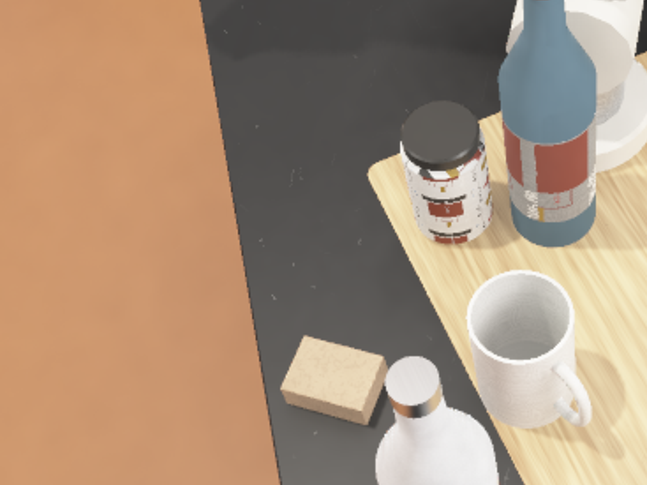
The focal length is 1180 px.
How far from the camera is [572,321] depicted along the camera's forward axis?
0.858 metres

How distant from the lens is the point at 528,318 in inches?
37.19

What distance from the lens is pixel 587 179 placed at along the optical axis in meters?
0.963

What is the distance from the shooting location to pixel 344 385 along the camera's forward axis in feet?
3.159

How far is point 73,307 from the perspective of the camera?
6.092 ft

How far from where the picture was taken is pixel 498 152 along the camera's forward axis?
1.096 m
